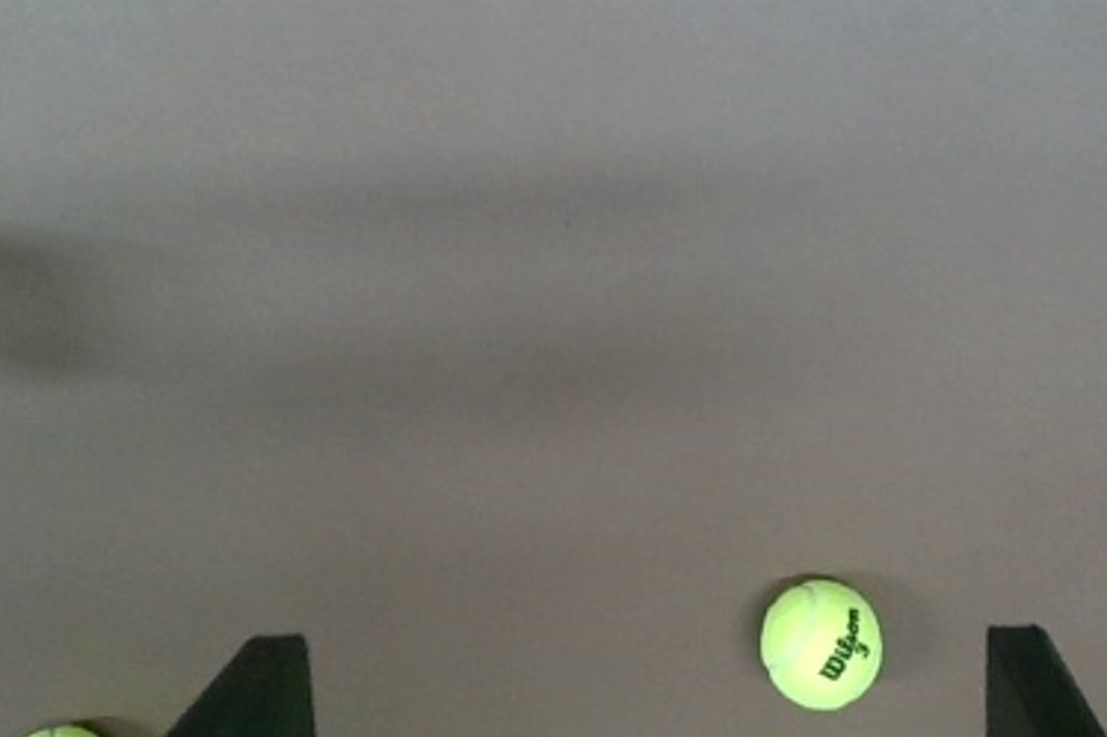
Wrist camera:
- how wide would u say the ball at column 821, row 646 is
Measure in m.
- 0.069 meters
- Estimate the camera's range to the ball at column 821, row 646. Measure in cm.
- 62.0 centimeters
